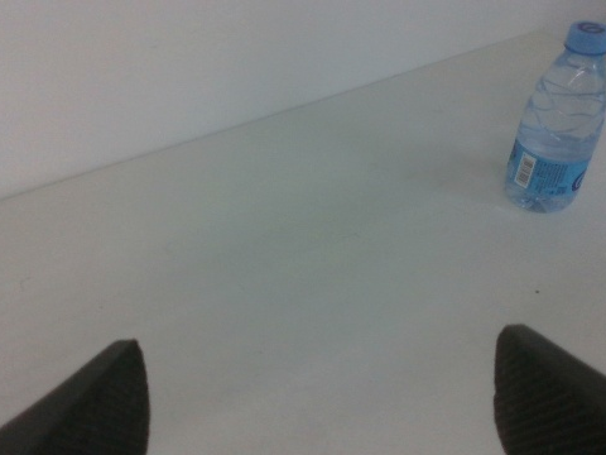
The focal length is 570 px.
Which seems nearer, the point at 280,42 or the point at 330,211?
the point at 330,211

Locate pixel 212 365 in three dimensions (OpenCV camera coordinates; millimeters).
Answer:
(-65, 99, 411)

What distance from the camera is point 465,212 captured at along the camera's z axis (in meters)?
0.526

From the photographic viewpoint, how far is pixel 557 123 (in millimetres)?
465

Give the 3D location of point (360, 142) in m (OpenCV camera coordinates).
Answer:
(0.062, -0.092, 0.619)

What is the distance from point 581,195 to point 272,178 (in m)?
0.296

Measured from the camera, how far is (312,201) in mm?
545

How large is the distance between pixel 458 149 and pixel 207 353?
13.51 inches

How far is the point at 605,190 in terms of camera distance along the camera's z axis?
54.3 centimetres

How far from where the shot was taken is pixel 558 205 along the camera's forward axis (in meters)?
0.521

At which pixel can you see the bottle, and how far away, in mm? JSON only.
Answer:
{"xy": [558, 120], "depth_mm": 463}

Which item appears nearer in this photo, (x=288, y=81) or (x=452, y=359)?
(x=452, y=359)

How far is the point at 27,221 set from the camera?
534 mm

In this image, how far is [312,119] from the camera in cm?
65.3

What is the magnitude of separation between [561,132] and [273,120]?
311mm

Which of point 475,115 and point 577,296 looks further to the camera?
point 475,115

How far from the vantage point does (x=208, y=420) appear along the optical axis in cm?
38.0

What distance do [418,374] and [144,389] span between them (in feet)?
1.034
